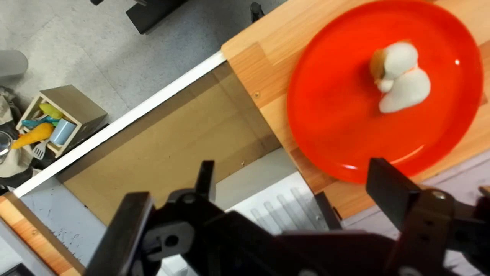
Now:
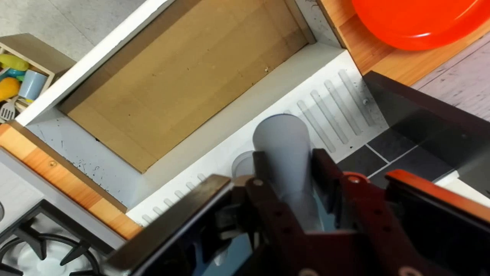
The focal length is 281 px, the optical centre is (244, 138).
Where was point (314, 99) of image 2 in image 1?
[267, 209]
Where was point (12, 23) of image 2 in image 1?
[60, 76]
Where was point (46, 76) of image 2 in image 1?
[75, 125]
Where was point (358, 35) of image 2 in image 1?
[308, 160]
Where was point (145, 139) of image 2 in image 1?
hidden
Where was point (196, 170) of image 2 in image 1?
hidden
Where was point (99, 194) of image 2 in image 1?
[70, 263]
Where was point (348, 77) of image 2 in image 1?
[300, 194]
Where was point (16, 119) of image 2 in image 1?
[14, 191]
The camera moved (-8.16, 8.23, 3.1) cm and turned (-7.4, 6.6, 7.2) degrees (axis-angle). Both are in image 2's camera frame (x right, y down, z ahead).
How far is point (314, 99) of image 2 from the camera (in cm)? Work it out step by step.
Same point in image 1: (267, 209)
Lens distortion: small
Corrected for the turn = (267, 209) rotated by (7.4, -6.6, -7.2) degrees = (241, 170)
Shift in x = 241 - 314 = -73 px
Pixels from centre = 241 - 244 = -3 px
Depth = (focal length × move right - pixels from centre × move ahead) / shift = (281 × (-8.16) - (-3) × 3.1) / (-73) = (-2292.96 - (-9.3)) / (-73) = -2283.66 / (-73) = 31.3 cm
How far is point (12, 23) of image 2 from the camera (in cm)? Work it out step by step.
Same point in image 1: (60, 76)
Lens distortion: small
Corrected for the turn = (60, 76) rotated by (7.4, -6.6, -7.2) degrees = (-8, 58)
Shift in y = 58 - 23 = 35 px
Pixels from centre = 58 - 138 = -80 px
Depth = (focal length × move down - pixels from centre × move ahead) / shift = (281 × 8.23 - (-80) × 3.1) / 35 = (2312.63 - (-248)) / 35 = 2560.63 / 35 = 73.2 cm
